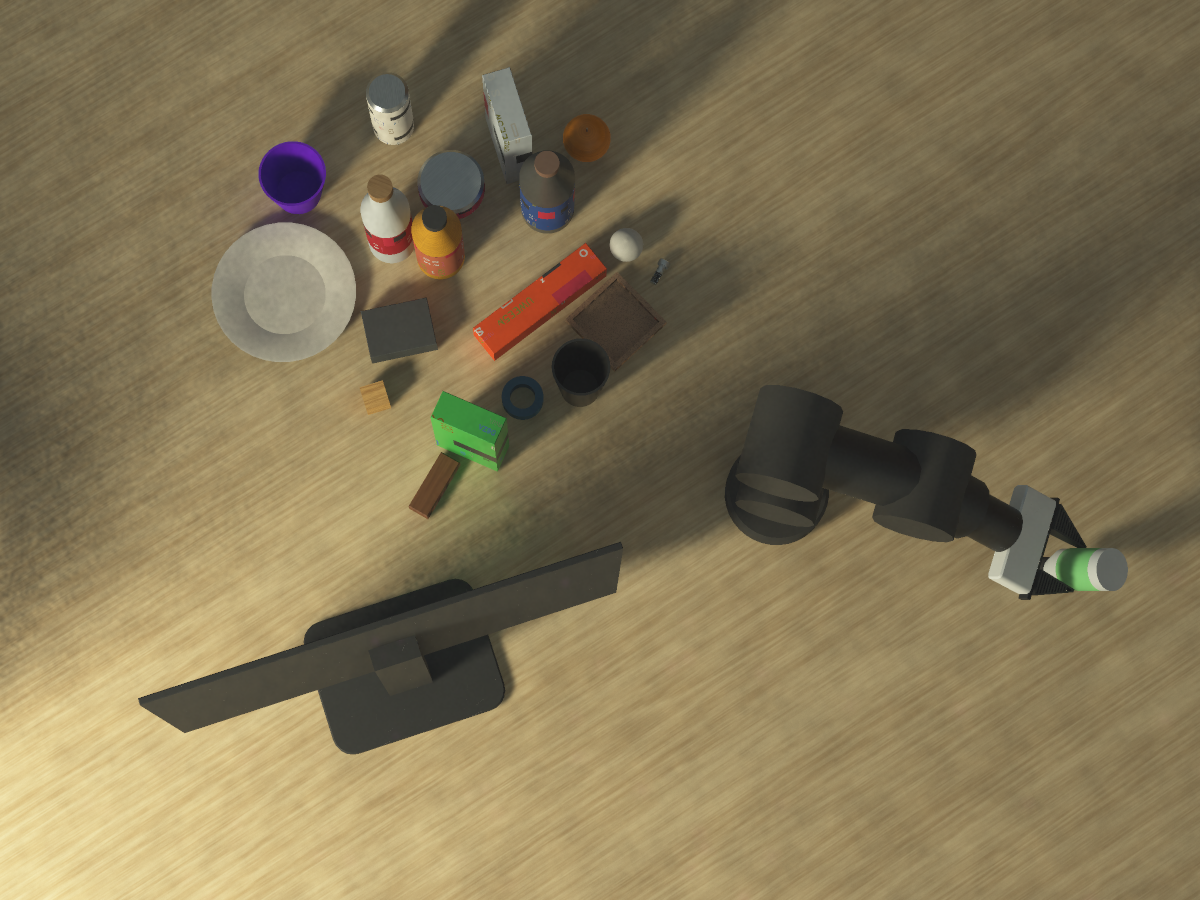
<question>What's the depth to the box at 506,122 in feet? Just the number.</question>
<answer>10.2</answer>
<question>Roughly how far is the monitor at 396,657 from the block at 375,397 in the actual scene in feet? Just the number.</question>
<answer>1.4</answer>
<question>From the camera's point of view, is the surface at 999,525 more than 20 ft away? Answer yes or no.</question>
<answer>no</answer>
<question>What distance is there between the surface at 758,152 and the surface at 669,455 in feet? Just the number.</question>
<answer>1.4</answer>
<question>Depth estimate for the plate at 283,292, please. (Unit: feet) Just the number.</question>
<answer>10.6</answer>
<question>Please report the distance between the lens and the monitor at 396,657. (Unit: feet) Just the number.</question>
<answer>9.4</answer>
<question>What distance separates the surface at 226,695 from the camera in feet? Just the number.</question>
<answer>9.4</answer>
